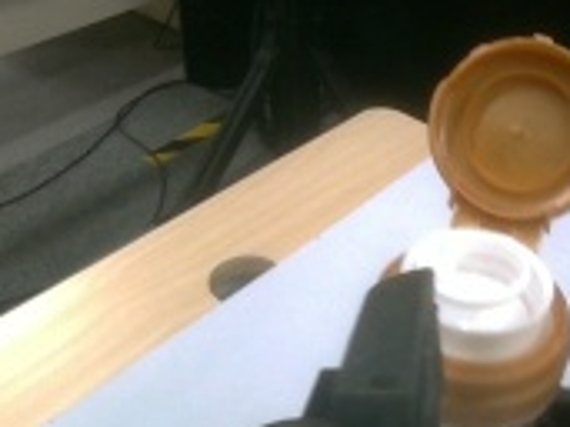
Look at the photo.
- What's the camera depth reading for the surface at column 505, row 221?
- Approximately 14.9 cm.
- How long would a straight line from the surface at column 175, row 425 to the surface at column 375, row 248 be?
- Approximately 18.2 cm.
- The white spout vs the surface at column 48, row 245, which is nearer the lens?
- The white spout.
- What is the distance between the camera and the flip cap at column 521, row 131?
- Approximately 15.2 cm.
